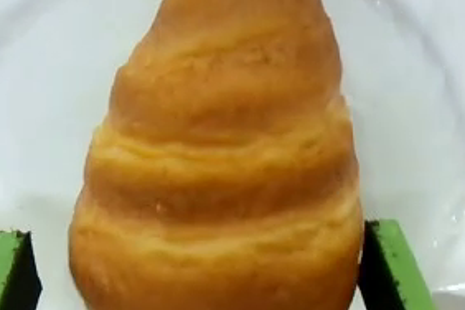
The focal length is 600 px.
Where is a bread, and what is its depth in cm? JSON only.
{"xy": [218, 226], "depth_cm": 11.6}
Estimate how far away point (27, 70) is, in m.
0.144
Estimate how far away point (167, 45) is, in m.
0.124
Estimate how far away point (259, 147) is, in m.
0.117
